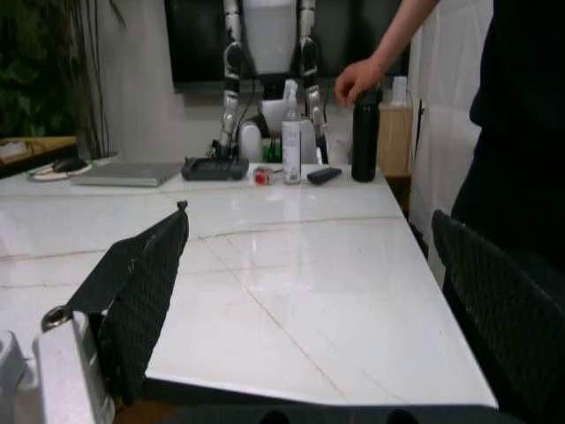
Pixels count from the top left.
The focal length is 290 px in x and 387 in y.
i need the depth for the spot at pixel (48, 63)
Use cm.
239.4 centimetres from the camera.

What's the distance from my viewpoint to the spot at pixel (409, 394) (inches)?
Around 11.5 inches.

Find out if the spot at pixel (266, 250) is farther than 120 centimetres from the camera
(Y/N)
N.

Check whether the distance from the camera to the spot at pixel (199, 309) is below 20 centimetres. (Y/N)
N.

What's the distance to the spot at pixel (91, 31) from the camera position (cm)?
Somewhere near 262.2 centimetres.

